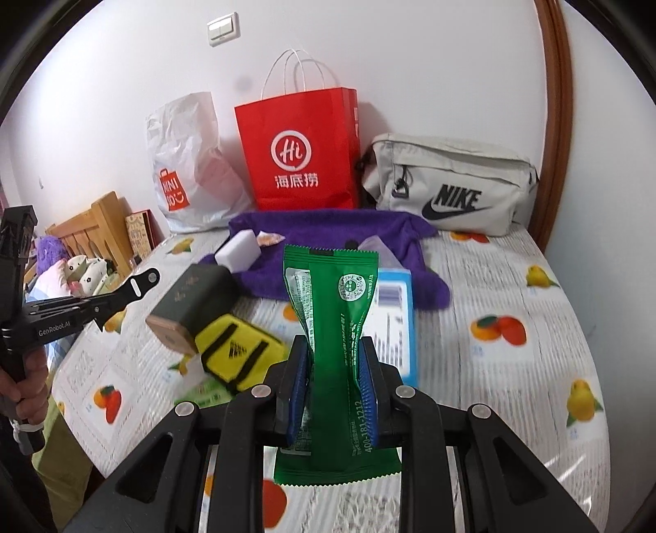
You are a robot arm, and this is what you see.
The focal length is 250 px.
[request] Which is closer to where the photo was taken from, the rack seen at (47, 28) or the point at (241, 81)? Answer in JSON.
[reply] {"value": null}
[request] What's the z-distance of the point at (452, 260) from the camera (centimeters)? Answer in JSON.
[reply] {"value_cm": 39.4}
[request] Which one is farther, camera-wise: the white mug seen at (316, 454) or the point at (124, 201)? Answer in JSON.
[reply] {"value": null}
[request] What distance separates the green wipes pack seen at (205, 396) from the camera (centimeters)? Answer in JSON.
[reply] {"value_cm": 21.3}
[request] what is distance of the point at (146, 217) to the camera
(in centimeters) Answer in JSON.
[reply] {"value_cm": 75.2}
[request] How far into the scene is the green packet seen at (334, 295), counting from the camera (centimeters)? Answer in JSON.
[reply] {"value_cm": 12.5}
